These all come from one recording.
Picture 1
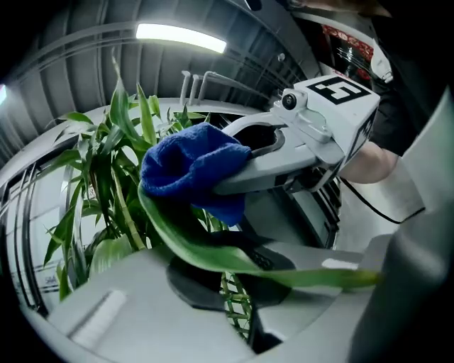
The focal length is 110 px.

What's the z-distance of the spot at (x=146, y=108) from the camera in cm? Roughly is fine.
17
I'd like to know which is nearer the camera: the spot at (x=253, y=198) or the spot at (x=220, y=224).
spot at (x=220, y=224)
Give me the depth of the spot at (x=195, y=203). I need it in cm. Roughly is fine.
10
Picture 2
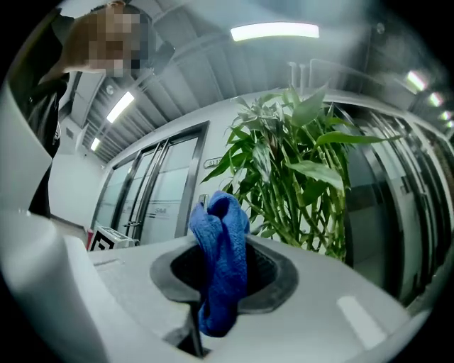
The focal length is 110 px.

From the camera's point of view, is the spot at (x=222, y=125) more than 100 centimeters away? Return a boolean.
True
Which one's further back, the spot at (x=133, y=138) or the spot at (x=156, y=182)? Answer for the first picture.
spot at (x=133, y=138)
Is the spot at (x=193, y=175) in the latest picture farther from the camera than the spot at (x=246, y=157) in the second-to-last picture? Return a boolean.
True
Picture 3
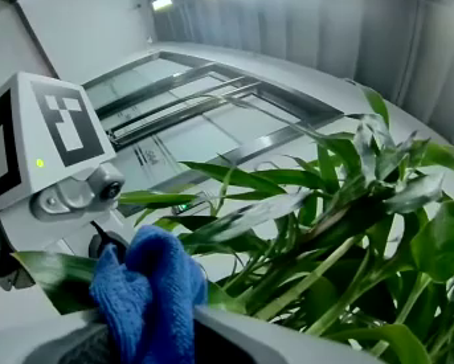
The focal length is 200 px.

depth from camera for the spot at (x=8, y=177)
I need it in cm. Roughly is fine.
5
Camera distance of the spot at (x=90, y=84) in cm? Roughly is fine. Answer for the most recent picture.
327
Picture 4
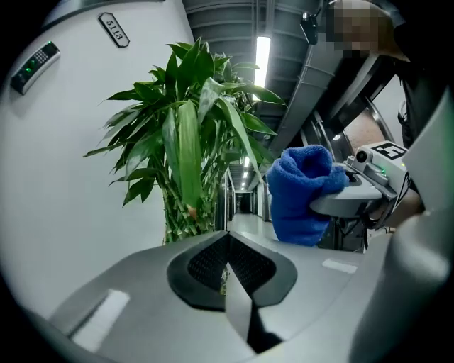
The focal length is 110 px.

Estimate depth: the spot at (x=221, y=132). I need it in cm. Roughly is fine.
32
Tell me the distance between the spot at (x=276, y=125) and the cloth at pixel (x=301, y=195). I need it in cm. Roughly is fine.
330
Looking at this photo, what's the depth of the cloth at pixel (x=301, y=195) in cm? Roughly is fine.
9
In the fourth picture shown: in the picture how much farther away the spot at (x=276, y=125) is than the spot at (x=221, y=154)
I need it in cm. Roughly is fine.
235
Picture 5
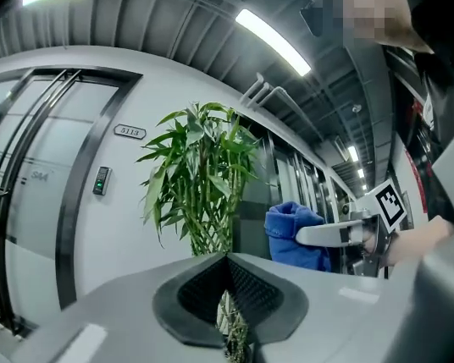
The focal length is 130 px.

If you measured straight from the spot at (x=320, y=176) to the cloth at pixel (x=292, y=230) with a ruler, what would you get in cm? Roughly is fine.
342
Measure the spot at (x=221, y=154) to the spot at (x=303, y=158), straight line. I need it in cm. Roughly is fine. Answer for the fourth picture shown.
27
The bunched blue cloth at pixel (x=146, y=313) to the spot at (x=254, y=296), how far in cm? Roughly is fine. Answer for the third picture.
17
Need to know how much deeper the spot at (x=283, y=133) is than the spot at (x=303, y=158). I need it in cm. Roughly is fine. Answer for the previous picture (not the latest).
251
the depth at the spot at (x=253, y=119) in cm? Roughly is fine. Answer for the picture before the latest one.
40
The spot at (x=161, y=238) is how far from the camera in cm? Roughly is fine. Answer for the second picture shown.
93
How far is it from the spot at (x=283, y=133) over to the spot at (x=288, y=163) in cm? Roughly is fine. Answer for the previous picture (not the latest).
317
